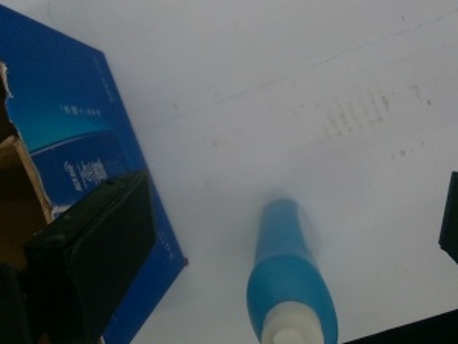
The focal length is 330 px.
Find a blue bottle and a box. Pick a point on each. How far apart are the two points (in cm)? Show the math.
Blue bottle: pixel (289, 280), depth ≈ 18.5 cm
Box: pixel (75, 143), depth ≈ 23.4 cm
Gap in the image plane ≈ 16.9 cm
Depth gap = 23.4 - 18.5 = 4.9 cm
Total distance = √(gap in the image plane² + depth gap²) = √(16.9² + 4.9²) = 17.6 cm
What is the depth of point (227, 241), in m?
0.351
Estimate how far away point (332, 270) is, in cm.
35.7
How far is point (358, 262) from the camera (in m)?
0.356
